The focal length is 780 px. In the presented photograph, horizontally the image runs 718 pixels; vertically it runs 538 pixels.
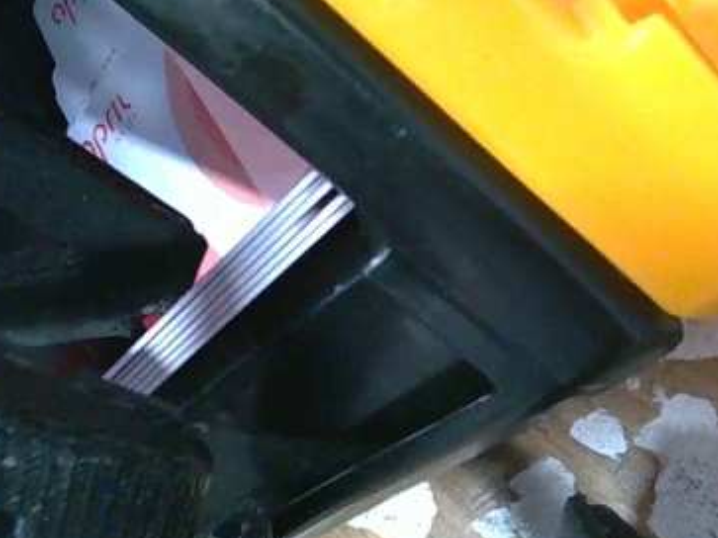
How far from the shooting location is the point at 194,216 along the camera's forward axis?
0.147 m

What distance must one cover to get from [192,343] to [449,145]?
4.0cm

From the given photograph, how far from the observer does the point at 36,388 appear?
6.2 centimetres

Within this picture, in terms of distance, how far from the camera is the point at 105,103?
165mm

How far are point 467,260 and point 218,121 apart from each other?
3.73 inches

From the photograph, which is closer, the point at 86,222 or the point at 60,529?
the point at 60,529

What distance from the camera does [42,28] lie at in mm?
190

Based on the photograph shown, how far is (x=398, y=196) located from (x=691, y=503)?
6.3 centimetres

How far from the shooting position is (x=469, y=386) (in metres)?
0.071

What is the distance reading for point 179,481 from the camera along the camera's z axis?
0.068 m

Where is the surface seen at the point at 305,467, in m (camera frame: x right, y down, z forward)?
(-0.006, 0.022, 0.085)

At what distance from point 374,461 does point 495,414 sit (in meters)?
0.017

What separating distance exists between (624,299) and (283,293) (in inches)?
1.21

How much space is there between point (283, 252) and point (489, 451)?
57 mm

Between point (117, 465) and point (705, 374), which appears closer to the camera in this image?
point (117, 465)

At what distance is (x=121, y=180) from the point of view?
4.12 inches

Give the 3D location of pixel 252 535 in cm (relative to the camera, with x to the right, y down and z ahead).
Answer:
(-1.2, 3.0, 8.7)

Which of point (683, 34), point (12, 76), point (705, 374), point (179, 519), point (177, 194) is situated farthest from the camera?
point (12, 76)

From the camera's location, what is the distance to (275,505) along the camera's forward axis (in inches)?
3.58

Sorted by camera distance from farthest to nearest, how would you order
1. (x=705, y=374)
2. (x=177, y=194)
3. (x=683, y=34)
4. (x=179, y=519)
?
(x=177, y=194) → (x=705, y=374) → (x=179, y=519) → (x=683, y=34)

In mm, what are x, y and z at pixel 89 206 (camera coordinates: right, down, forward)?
(-34, -8, 103)

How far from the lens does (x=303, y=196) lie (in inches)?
2.67

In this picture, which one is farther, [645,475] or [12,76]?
[12,76]
